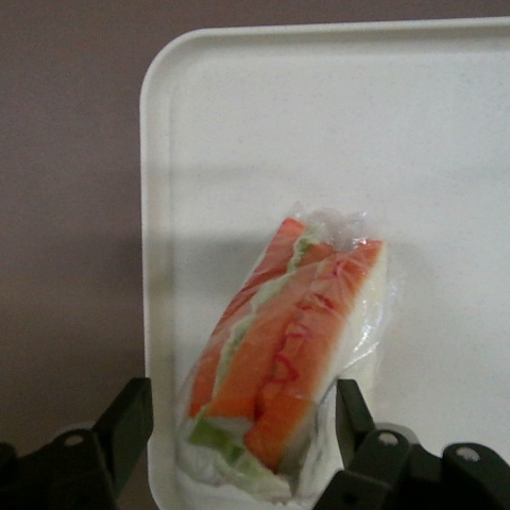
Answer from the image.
What is the cream tray at (487, 213)'s position relative to the fingertips, in the tool frame? [millimeters] Count left and up and forward as positive.
=> [-110, 69, 38]
